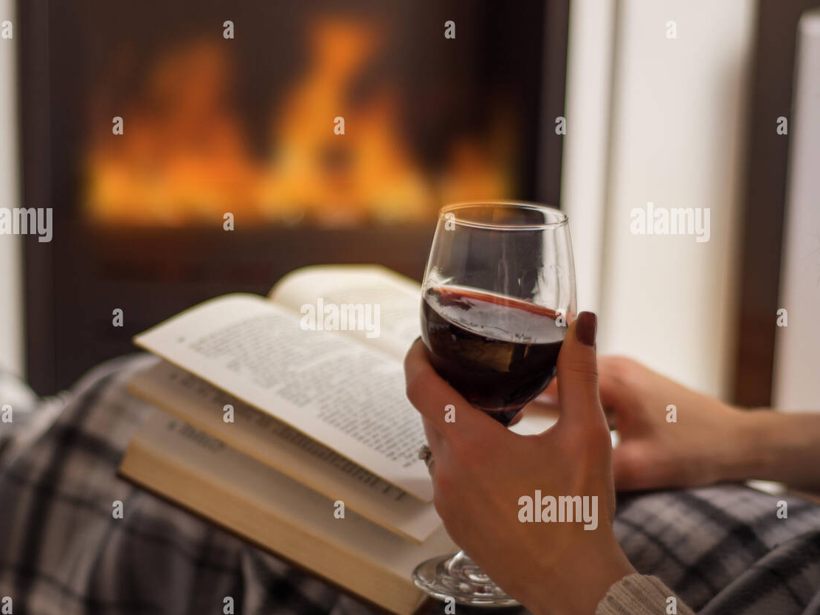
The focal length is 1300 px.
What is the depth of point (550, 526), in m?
0.555
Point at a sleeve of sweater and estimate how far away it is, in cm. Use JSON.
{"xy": [646, 613], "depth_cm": 54.0}
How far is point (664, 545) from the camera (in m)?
0.659
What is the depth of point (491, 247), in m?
0.603
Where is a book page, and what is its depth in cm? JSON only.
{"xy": [276, 511], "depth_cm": 66.8}
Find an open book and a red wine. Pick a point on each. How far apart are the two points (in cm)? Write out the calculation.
Open book: pixel (299, 427), depth ≈ 64.5 cm
Red wine: pixel (490, 345), depth ≈ 59.4 cm
Difference in the image plane ≈ 9.8 cm
Depth difference = 64.5 − 59.4 = 5.1 cm
Total distance = √(difference in the image plane² + depth difference²) = √(9.8² + 5.1²) = 11.0 cm
